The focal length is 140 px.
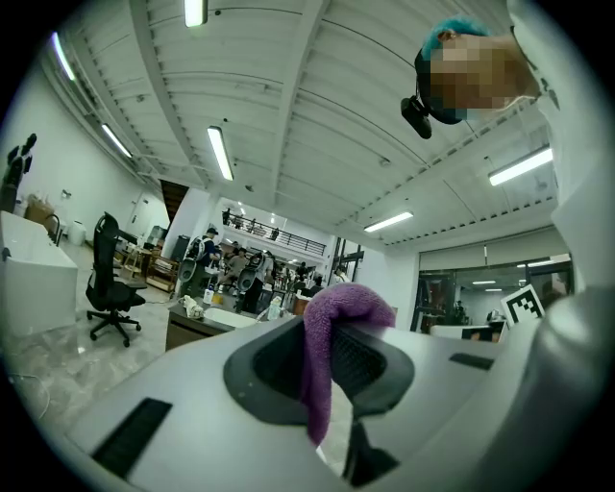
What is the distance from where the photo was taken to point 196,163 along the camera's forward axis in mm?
2412

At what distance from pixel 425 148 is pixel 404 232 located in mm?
2484

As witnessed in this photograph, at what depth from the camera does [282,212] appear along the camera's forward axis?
3.656m

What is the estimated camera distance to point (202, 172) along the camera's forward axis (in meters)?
2.743

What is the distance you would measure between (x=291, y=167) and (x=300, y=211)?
1.581 m

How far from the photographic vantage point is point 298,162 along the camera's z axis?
213.1 centimetres

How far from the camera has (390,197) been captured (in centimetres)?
224.4

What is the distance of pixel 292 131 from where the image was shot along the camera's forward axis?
1579 millimetres

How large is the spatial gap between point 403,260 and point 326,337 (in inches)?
178.26

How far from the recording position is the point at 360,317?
85 mm

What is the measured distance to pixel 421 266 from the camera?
3.277 meters

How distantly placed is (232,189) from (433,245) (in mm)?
5301

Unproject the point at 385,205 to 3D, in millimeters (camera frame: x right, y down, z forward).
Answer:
(1421, -732, 2485)

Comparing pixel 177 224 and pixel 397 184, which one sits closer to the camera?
pixel 397 184

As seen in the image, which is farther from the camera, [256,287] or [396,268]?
[396,268]

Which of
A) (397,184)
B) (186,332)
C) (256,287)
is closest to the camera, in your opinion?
(186,332)

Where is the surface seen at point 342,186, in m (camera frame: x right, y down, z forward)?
(0.579, -1.019, 2.438)

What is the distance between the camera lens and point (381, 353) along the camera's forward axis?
0.054 meters

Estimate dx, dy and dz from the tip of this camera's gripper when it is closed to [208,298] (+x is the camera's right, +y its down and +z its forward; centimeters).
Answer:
(-85.8, 40.1, 91.1)

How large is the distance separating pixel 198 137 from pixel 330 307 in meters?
3.219

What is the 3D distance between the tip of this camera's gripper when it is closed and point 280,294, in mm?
3941

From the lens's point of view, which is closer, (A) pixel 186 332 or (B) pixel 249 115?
(A) pixel 186 332

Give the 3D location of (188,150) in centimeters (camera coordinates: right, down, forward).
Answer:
(-233.2, -181.0, 200.4)

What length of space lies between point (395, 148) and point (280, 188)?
2.299 m

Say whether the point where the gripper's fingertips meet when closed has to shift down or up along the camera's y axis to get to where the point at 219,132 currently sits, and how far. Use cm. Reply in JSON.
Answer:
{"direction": "up", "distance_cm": 147.9}

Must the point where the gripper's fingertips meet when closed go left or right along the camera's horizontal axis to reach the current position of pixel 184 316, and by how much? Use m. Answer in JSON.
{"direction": "left", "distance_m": 0.771}

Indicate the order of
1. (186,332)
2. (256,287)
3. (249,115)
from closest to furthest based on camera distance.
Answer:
(186,332)
(249,115)
(256,287)
